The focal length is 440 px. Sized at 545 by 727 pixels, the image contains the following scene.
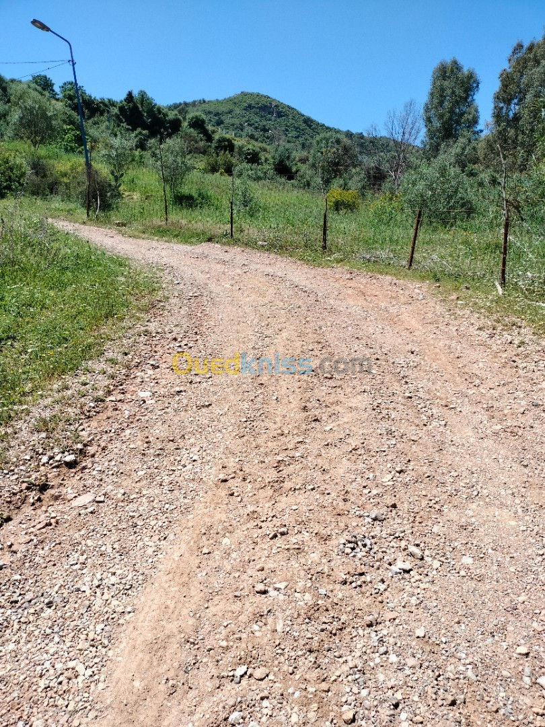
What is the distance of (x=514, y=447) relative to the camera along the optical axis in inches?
174

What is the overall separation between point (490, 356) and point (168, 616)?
5.43 m

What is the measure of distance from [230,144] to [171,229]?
3512 cm

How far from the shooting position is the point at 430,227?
52.7 feet

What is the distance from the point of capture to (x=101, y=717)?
92.0 inches

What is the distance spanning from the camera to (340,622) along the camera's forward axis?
278 cm

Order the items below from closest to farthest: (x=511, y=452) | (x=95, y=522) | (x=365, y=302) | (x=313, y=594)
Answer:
(x=313, y=594) → (x=95, y=522) → (x=511, y=452) → (x=365, y=302)

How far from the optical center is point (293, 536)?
3.42m

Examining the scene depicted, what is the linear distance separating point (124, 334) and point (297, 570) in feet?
15.2

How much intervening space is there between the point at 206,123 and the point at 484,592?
186ft

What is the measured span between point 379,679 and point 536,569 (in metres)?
1.46

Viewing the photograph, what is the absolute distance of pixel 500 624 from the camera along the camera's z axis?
9.00 ft

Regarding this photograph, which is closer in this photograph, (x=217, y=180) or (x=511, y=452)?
(x=511, y=452)

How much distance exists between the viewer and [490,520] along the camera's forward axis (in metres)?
3.55

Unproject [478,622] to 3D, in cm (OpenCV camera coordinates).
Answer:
(129, 162, 276)

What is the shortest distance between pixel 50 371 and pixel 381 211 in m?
16.5

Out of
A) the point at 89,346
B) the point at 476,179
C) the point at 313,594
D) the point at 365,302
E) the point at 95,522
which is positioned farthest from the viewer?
the point at 476,179

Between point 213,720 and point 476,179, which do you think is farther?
point 476,179

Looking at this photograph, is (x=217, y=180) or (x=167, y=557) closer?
(x=167, y=557)

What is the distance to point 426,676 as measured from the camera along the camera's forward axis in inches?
97.0

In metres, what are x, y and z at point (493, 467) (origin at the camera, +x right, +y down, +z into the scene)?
(2.07, 0.97, 4.14)

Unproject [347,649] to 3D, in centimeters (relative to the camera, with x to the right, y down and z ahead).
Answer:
(45, 170, 262)

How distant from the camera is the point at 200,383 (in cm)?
569
